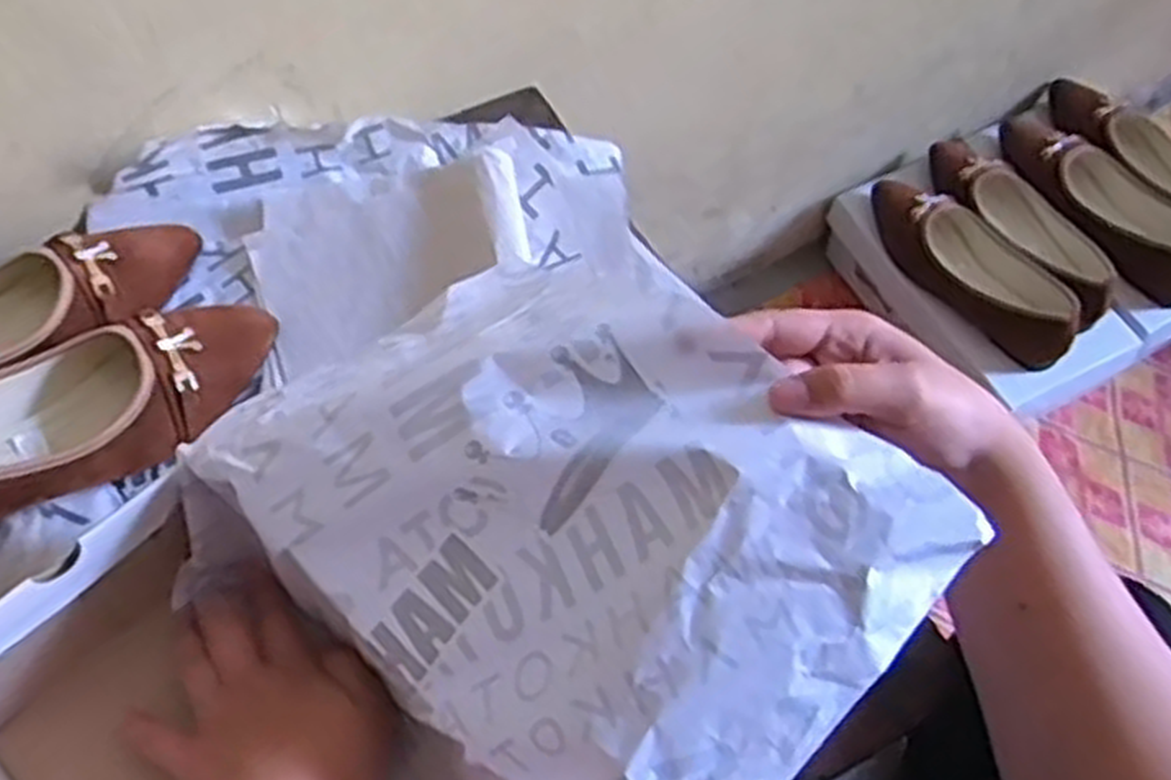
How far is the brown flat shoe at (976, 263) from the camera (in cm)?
97.2
